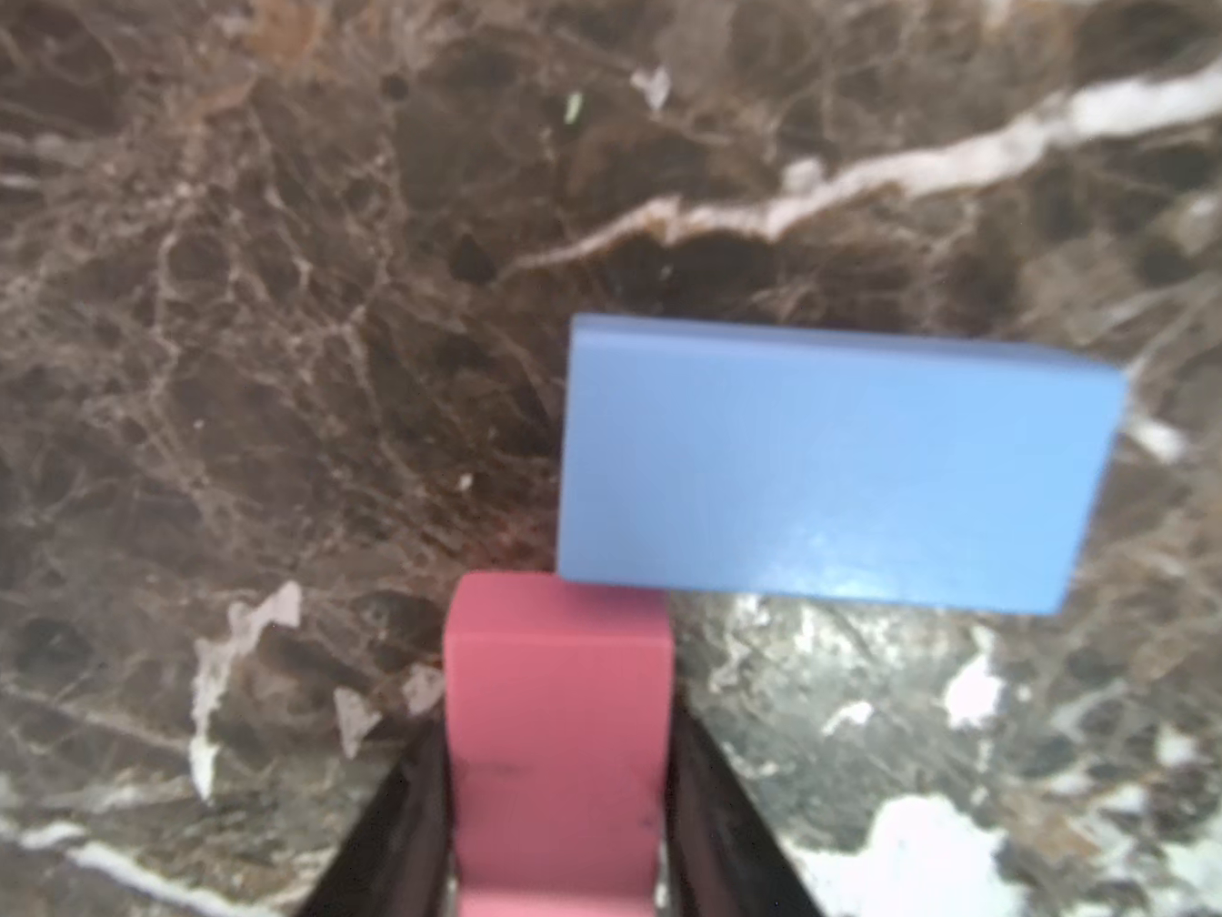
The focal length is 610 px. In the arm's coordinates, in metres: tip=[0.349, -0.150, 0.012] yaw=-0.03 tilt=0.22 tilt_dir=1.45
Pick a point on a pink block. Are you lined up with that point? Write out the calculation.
Pink block: at (556, 651)
Going straight down, the gripper lands at: (559, 750)
Offset right in the image ≈ -0.001 m
Offset up in the image ≈ 0.026 m
Image right, in the arm's axes = (cos(yaw), sin(yaw)) = (cos(-0.03), sin(-0.03)) = (1.000, -0.030)
Image up, in the arm's axes = (-sin(yaw), cos(yaw)) = (0.030, 1.000)
Move = offset right * image right + offset up * image up = -0.001 * (1.000, -0.030) + 0.026 * (0.030, 1.000) = (0.000, 0.026) m
Goal = tip + move = (0.349, -0.150) + (0.000, 0.026) = (0.349, -0.124) m
Distance to move = sqrt(0.000^2 + 0.026^2) = 0.026 m
Lined up (within 0.02 m)? 0.026 >= 0.02, so no
